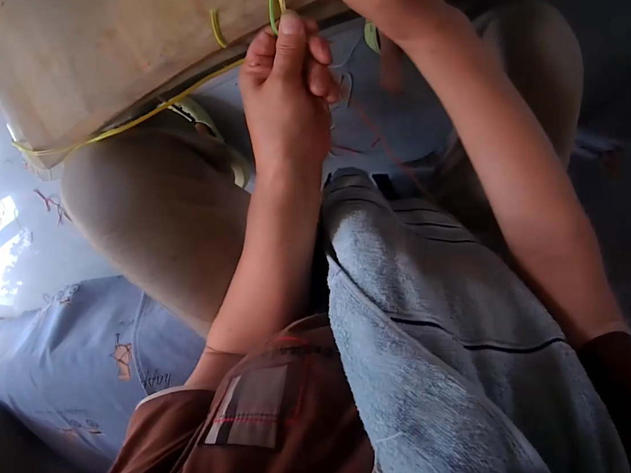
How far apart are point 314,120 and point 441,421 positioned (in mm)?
201

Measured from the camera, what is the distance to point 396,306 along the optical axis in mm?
204

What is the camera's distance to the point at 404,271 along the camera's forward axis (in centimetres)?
22.5

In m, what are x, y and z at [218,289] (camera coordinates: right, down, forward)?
(-0.089, 0.050, 0.315)

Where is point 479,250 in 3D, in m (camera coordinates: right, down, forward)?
(0.139, 0.012, 0.272)

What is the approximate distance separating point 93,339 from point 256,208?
1.562 ft

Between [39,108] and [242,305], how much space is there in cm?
26.2

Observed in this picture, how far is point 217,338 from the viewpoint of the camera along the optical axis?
0.32m

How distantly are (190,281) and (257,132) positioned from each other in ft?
0.49

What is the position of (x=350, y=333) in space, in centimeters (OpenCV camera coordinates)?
(2.1, 5.6, 20.0)

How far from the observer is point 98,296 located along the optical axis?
62.2 centimetres

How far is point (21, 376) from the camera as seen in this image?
50.4 centimetres

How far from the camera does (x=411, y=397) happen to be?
153mm

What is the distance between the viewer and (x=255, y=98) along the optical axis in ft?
0.74

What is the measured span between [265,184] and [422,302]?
0.13 m

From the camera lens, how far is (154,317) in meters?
0.50

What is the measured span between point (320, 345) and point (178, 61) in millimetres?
230

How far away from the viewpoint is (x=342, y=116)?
2.389 feet
